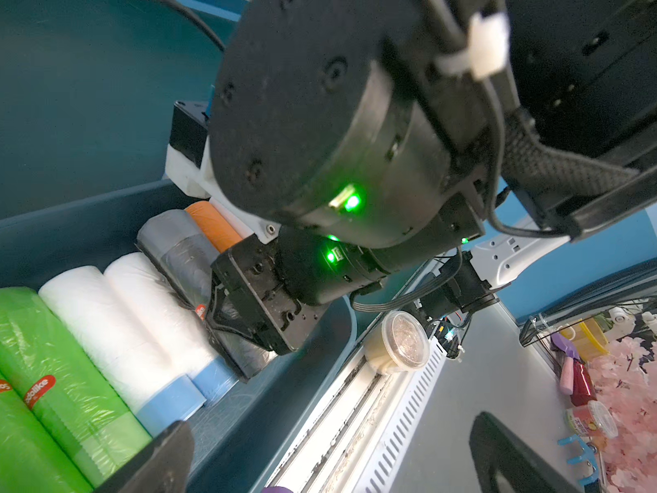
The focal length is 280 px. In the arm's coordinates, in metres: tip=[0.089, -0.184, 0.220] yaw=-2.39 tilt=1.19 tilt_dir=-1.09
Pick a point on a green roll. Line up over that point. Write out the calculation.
Green roll: at (25, 339)
Spot straight below the gripper: (192, 456)
Gap right in the picture ≈ -0.131 m
Gap up in the picture ≈ 0.054 m
Picture right, in the arm's axes = (cos(yaw), sin(yaw)) = (cos(-2.39), sin(-2.39)) = (-0.731, -0.683)
Picture up, in the arm's axes = (-sin(yaw), cos(yaw)) = (0.683, -0.731)
Move = gap right × picture right + gap up × picture up = -0.131 × (-0.731, -0.683) + 0.054 × (0.683, -0.731) = (0.133, 0.050) m
New position = tip + move = (0.089, -0.184) + (0.133, 0.050) = (0.222, -0.134) m
Length of the move = √(0.133² + 0.050²) = 0.142 m
Lined up to begin with (within 0.02 m)? 0.142 ≥ 0.02, so no
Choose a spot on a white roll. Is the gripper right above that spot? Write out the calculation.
White roll: at (161, 396)
Spot straight below the gripper: (192, 456)
Gap right in the picture ≈ -0.040 m
Gap up in the picture ≈ 0.032 m
Picture right, in the arm's axes = (cos(yaw), sin(yaw)) = (cos(-2.39), sin(-2.39)) = (-0.731, -0.683)
Picture up, in the arm's axes = (-sin(yaw), cos(yaw)) = (0.683, -0.731)
Move = gap right × picture right + gap up × picture up = -0.040 × (-0.731, -0.683) + 0.032 × (0.683, -0.731) = (0.051, 0.004) m
New position = tip + move = (0.089, -0.184) + (0.051, 0.004) = (0.140, -0.180) m
Length of the move = √(0.051² + 0.004²) = 0.051 m
Lined up (within 0.02 m)? 0.051 ≥ 0.02, so no
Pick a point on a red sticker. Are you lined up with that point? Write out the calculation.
Red sticker: at (41, 387)
Spot straight below the gripper: (192, 456)
Gap right in the picture ≈ -0.111 m
Gap up in the picture ≈ 0.030 m
Picture right, in the arm's axes = (cos(yaw), sin(yaw)) = (cos(-2.39), sin(-2.39)) = (-0.731, -0.683)
Picture up, in the arm's axes = (-sin(yaw), cos(yaw)) = (0.683, -0.731)
Move = gap right × picture right + gap up × picture up = -0.111 × (-0.731, -0.683) + 0.030 × (0.683, -0.731) = (0.102, 0.054) m
New position = tip + move = (0.089, -0.184) + (0.102, 0.054) = (0.191, -0.130) m
Length of the move = √(0.102² + 0.054²) = 0.115 m
Lined up (within 0.02 m)? 0.115 ≥ 0.02, so no
